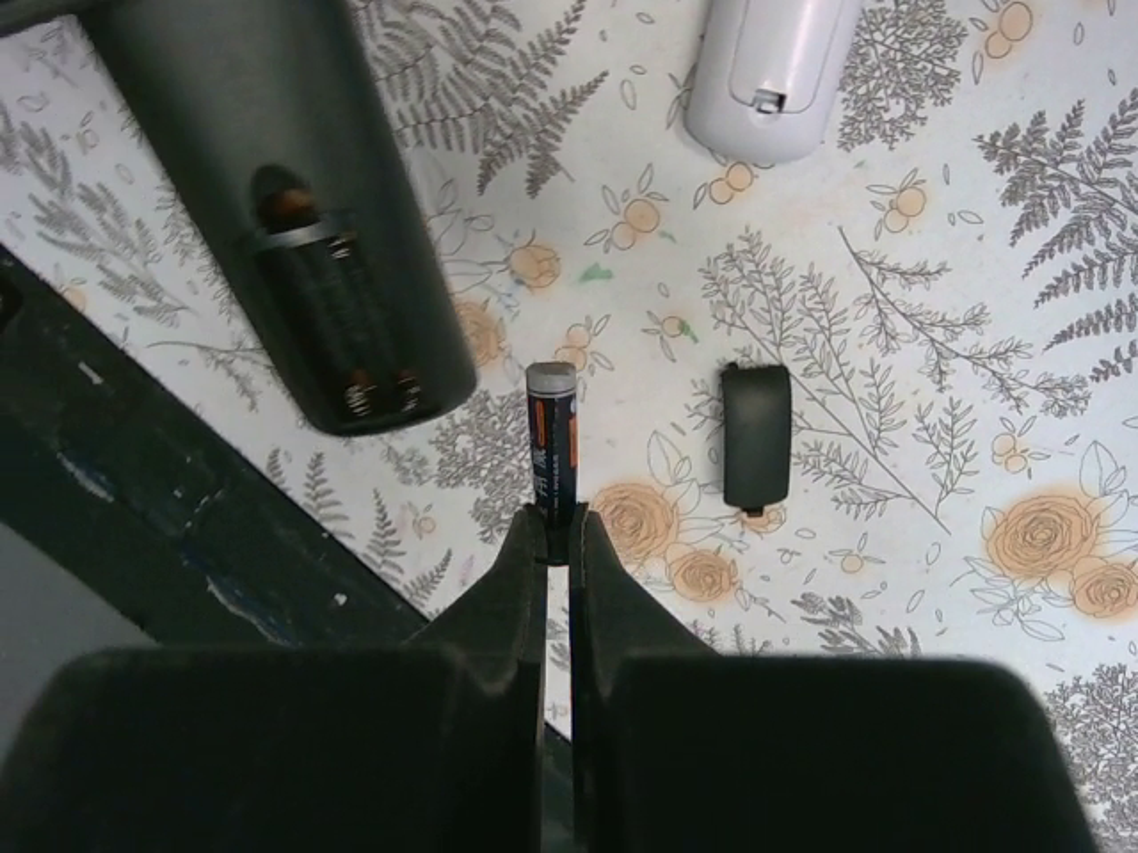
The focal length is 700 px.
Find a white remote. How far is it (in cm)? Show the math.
Pixel: (772, 57)
Opposite edges: (699, 57), (836, 88)
Apparent size = √((836 − 699)² + (88 − 57)²) = 140 px
Real size ≈ 4.4 cm
Distance from the camera = focal length × real size ÷ apparent size = 700 × 4.4 ÷ 140 = 22.0 cm
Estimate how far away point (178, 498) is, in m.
0.323
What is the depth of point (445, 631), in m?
0.083
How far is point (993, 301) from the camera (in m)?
0.255
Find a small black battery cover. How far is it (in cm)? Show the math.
Pixel: (756, 391)
Opposite edges: (755, 368), (755, 514)
Apparent size = 514 − 368 = 146 px
Real size ≈ 6.0 cm
Distance from the camera = focal length × real size ÷ apparent size = 700 × 6.0 ÷ 146 = 28.8 cm
